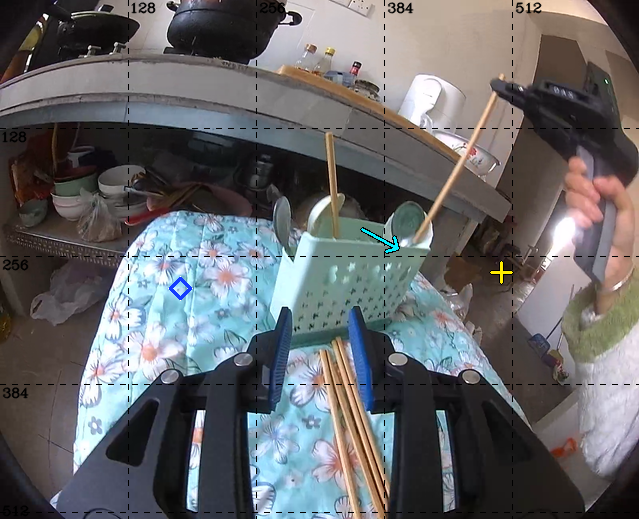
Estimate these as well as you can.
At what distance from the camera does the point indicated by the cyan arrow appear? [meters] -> 0.27 m
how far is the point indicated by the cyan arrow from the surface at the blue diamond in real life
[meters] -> 0.27 m
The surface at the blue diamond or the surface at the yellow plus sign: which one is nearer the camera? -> the surface at the blue diamond
